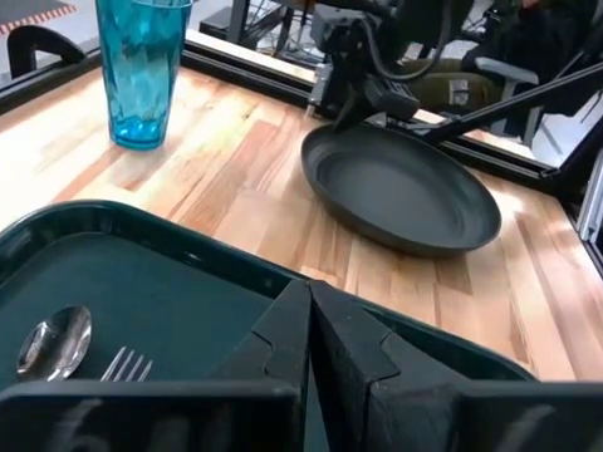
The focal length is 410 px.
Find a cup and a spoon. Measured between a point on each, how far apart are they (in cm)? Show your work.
Cup: at (141, 24), depth: about 37.5 cm
Spoon: at (54, 347), depth: about 25.9 cm
Gap across the image: about 26.7 cm
Depth gap = 37.5 - 25.9 = 11.6 cm
Distance = sqrt(gap across the image^2 + depth gap^2) = sqrt(26.7^2 + 11.6^2) = 29.1 cm
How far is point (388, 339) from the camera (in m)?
0.07
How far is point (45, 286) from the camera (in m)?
0.30
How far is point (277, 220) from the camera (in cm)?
43.3
